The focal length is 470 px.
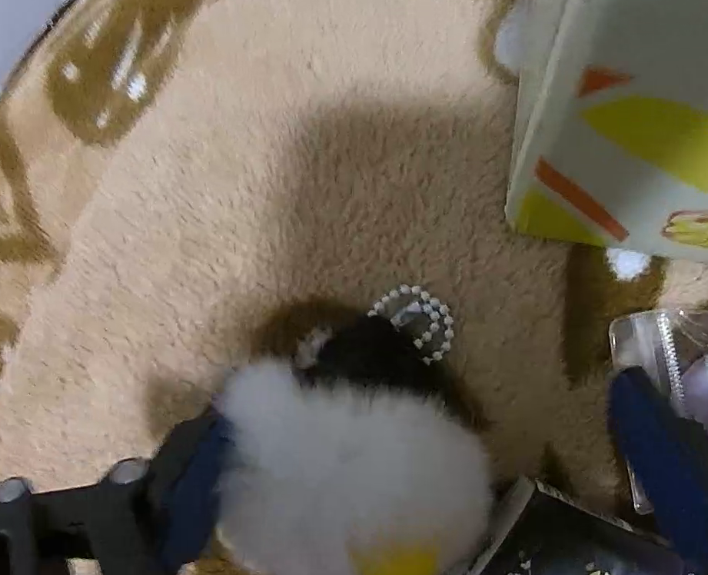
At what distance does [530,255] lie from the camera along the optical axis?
0.395 ft

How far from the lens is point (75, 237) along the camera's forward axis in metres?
0.165

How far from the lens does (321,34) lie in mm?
151

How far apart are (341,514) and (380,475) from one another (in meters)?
0.011

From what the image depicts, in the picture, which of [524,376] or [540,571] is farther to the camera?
[524,376]

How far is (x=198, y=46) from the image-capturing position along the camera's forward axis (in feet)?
0.546

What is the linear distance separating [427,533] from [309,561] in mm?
24

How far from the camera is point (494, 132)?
5.11 inches

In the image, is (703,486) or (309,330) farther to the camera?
(309,330)

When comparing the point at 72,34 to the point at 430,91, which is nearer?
the point at 430,91

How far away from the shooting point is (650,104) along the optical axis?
5.4cm

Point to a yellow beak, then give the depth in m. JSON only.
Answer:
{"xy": [398, 573], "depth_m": 0.080}

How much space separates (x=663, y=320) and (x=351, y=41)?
134mm

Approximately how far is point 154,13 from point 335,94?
0.114 metres

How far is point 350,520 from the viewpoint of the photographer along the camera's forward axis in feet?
0.265

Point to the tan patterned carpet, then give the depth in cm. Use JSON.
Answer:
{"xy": [307, 141], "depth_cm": 14.2}

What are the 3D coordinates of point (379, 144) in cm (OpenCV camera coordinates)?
(0.7, -4.2, 13.6)

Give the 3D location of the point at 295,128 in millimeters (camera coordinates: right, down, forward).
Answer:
(-20, -49, 144)

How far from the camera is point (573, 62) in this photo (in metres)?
0.053
